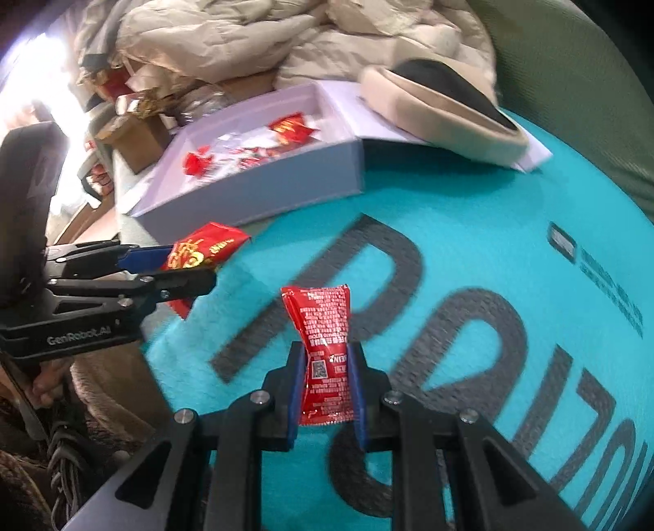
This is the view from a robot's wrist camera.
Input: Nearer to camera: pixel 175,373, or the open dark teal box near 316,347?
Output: Not in this picture
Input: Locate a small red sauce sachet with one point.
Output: 325,351
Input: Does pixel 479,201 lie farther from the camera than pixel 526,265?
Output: Yes
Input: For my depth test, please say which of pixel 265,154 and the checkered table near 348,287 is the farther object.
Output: Not in this picture
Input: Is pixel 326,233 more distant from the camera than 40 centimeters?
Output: No
